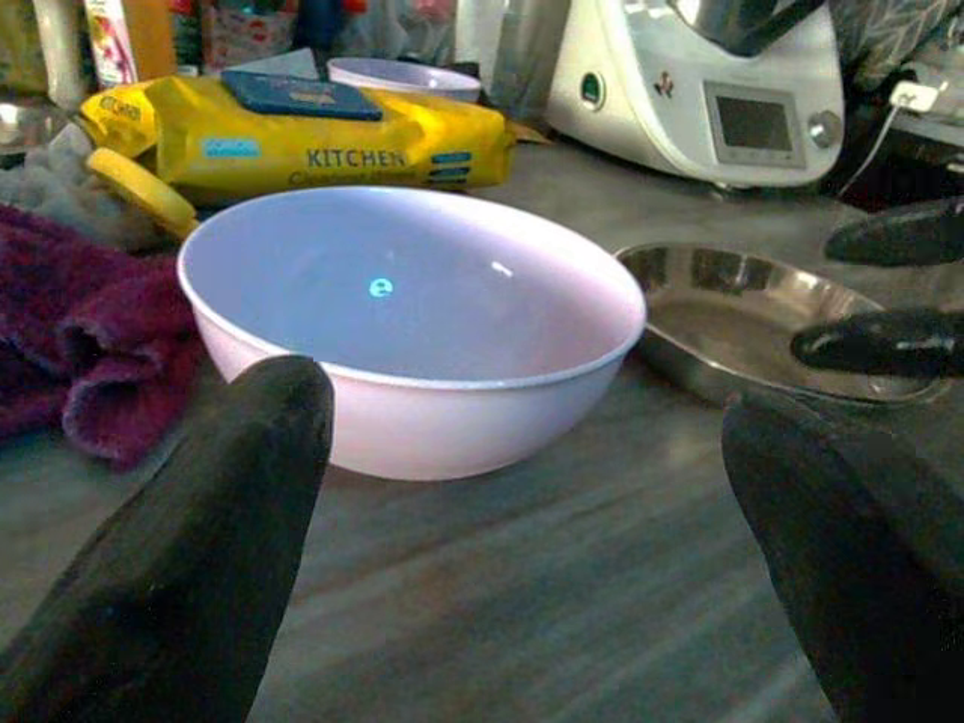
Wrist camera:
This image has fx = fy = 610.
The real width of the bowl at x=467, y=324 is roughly 4.4 inches.
